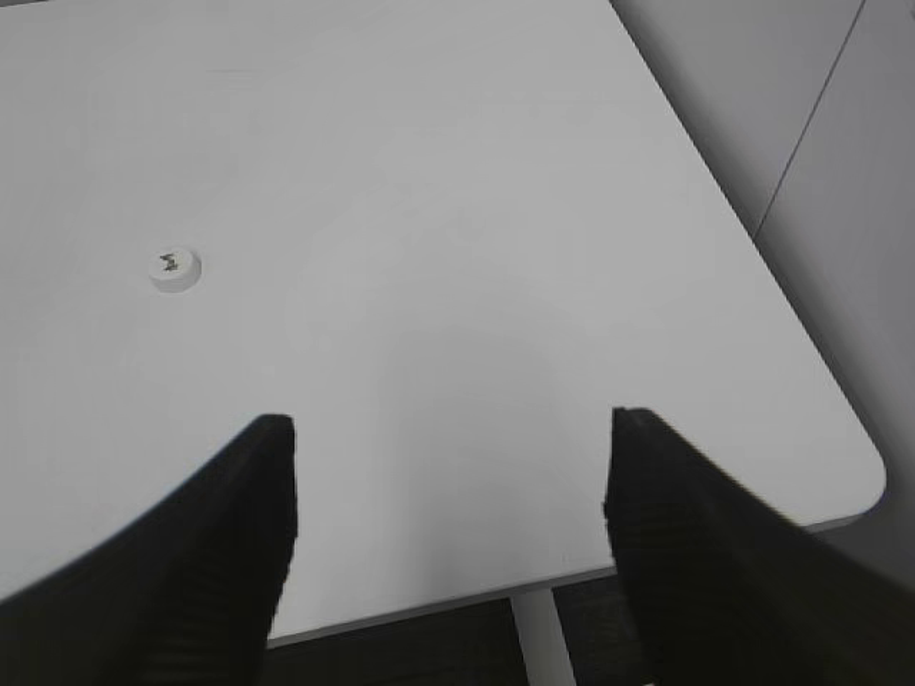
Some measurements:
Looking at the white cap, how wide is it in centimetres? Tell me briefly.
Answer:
The white cap: about 3.1 cm.
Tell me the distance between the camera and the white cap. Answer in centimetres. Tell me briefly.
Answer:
43.2 cm, roughly.
